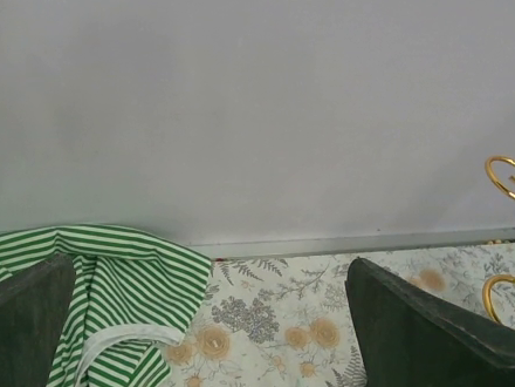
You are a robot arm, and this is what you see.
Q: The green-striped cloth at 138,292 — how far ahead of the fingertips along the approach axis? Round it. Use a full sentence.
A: Measured along the approach axis, the fingertips are short of the green-striped cloth at 138,292 by 7 inches.
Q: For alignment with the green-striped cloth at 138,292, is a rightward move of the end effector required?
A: no
